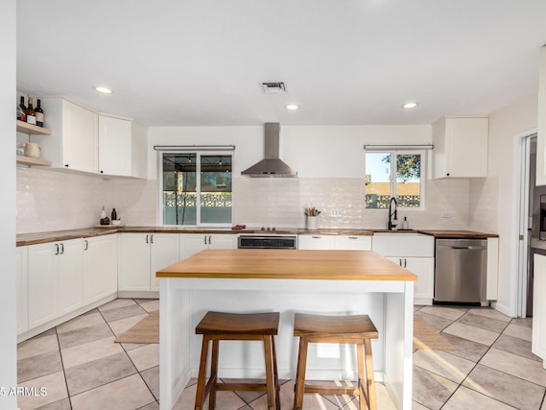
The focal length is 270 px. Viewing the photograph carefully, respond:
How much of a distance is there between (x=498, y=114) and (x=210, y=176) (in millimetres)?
4118

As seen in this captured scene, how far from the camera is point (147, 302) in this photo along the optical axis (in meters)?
3.77

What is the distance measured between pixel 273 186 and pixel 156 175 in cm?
190

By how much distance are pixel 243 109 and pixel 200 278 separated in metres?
2.58

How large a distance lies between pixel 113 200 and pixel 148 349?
2.75 metres

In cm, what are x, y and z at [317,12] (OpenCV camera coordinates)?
(28, -122, 172)

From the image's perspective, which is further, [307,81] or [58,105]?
[58,105]

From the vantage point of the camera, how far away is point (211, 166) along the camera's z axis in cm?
452

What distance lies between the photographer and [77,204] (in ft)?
12.8

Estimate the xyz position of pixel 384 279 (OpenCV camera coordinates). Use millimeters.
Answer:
(612, 410, 1473)

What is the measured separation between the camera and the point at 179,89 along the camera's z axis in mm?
2970

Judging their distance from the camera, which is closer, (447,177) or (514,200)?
(514,200)

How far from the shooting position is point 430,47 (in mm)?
2039

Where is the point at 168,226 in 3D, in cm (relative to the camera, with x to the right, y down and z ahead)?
(-167, 34, 449)

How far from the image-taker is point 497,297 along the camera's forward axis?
3345 millimetres

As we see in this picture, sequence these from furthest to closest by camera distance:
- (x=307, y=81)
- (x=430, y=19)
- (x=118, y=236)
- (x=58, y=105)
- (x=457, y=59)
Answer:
(x=118, y=236) > (x=58, y=105) > (x=307, y=81) > (x=457, y=59) > (x=430, y=19)

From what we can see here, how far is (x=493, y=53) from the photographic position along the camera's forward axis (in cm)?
210

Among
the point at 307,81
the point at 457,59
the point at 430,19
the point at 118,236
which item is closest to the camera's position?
the point at 430,19

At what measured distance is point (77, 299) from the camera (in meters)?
3.23

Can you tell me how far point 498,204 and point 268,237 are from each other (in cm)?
299

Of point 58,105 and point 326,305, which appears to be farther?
point 58,105

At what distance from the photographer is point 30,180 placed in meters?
3.26

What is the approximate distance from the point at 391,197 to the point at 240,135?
256cm
